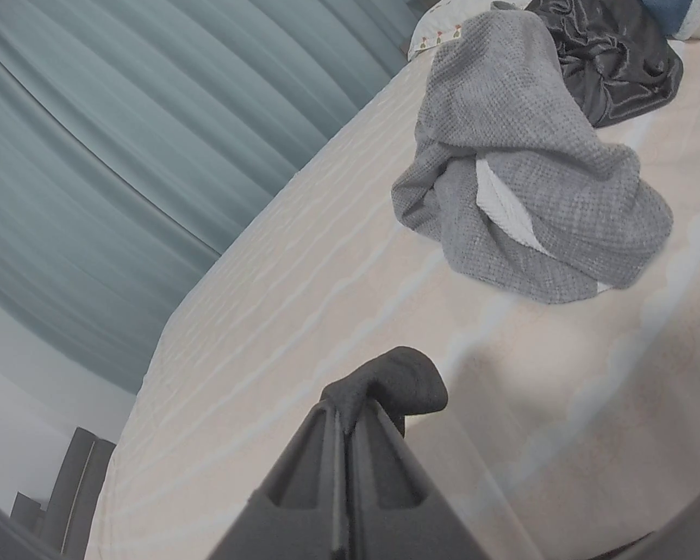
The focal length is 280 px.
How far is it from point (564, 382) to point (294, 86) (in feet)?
4.26

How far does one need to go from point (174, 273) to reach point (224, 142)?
0.75 m

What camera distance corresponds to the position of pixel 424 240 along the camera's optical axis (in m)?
0.25

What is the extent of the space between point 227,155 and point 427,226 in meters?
1.17

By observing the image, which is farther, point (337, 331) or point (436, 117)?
point (337, 331)

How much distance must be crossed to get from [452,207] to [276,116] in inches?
45.75

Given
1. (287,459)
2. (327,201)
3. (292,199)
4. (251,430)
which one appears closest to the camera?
(287,459)

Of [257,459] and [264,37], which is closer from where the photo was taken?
[257,459]

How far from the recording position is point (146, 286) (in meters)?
1.37

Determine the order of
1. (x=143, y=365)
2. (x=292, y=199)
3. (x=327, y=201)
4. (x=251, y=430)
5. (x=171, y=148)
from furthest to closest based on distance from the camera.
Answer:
1. (x=143, y=365)
2. (x=171, y=148)
3. (x=292, y=199)
4. (x=327, y=201)
5. (x=251, y=430)

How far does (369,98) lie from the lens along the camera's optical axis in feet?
3.64

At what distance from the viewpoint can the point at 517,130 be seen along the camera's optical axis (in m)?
0.12

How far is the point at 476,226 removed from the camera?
0.17m

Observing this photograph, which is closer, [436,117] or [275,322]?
[436,117]

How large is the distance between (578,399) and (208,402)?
43.4 cm

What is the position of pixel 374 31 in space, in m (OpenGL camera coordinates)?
(0.120, 1.100, -0.978)

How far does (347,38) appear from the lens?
0.95 metres

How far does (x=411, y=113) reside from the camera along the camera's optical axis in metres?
0.48

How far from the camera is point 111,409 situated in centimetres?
169.8

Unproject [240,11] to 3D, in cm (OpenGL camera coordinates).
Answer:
(-44.1, 108.4, -79.2)

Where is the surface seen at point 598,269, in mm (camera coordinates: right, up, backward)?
(123, 2, -112)

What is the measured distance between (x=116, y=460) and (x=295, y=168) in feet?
4.23

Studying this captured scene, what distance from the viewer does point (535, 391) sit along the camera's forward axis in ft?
0.41
